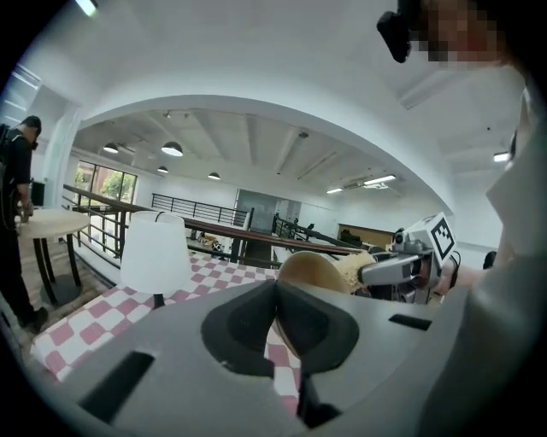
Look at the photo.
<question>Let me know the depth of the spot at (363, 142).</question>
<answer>1117 millimetres</answer>
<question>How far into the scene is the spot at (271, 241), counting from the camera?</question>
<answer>1036 millimetres</answer>
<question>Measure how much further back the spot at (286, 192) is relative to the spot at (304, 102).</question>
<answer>4700 millimetres</answer>
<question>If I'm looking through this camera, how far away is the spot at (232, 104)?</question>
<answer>979 millimetres</answer>
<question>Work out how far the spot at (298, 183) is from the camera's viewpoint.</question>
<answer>5666 millimetres</answer>
